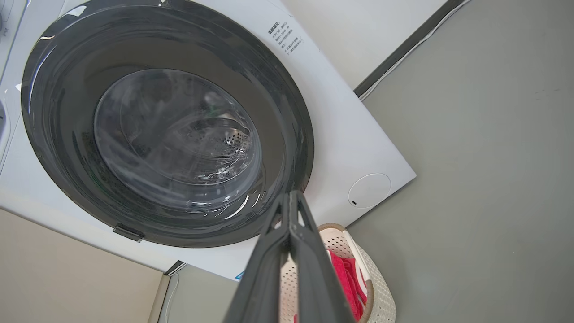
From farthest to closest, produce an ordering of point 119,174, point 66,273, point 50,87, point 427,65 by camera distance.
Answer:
point 66,273, point 427,65, point 119,174, point 50,87

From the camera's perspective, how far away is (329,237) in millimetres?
527

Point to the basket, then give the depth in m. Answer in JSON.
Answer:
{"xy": [377, 291], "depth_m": 0.355}

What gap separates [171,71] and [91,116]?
165 millimetres

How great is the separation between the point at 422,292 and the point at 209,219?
47.1cm

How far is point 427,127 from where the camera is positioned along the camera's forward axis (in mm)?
636

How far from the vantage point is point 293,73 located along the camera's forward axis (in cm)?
38.6

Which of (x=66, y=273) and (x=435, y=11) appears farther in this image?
(x=66, y=273)

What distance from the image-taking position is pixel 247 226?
50.6cm

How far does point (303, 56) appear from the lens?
1.231 feet

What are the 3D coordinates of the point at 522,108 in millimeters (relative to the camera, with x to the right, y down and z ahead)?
(530, -157, 466)

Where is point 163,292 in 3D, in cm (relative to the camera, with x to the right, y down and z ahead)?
(-82.1, 76.1, 143.3)

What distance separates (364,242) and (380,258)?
6.1 cm

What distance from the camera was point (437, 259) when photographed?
433mm

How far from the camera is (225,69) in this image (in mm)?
334

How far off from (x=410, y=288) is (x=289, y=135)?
1.293 feet

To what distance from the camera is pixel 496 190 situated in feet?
1.391

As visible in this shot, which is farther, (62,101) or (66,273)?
(66,273)
